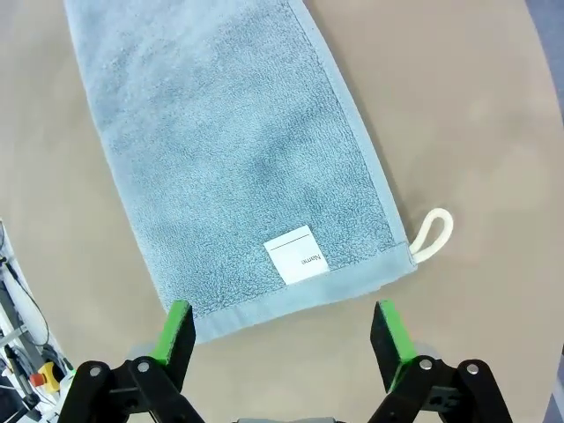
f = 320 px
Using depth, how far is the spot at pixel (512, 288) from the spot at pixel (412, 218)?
~89 millimetres
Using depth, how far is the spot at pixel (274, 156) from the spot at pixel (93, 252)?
~205 millimetres
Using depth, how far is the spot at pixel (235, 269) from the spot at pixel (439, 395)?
~165 millimetres
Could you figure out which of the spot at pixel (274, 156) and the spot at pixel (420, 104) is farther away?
the spot at pixel (274, 156)
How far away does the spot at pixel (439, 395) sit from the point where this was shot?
~80 millimetres
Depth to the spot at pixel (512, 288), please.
~170 millimetres
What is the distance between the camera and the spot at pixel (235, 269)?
~222 millimetres
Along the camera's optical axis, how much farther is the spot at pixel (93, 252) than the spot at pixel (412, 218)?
~89 millimetres
